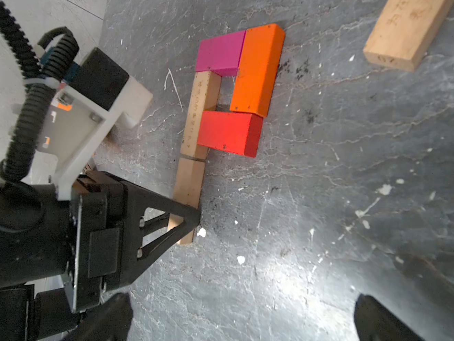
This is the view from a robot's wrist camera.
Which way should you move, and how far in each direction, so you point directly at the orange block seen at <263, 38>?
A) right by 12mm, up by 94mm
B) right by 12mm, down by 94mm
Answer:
A)
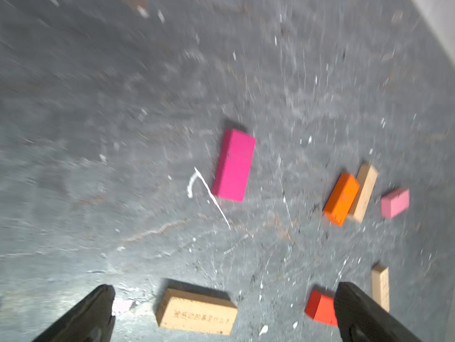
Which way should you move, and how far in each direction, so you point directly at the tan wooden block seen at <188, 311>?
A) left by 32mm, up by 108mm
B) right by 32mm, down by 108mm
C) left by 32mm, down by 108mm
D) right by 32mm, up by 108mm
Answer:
C)
